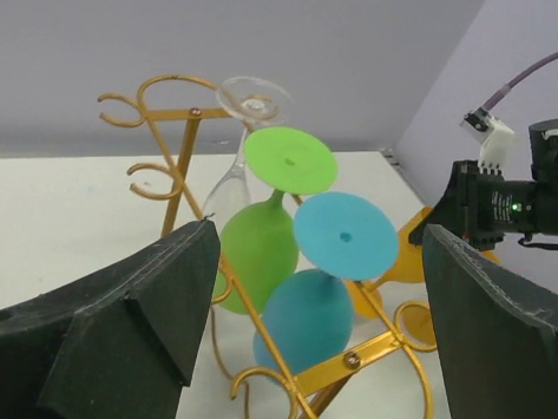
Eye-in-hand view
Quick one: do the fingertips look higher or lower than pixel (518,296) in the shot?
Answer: In the shot, the fingertips appear higher than pixel (518,296).
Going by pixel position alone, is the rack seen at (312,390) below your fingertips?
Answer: Yes.
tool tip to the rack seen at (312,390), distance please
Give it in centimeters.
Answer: About 12.6 cm straight-line.
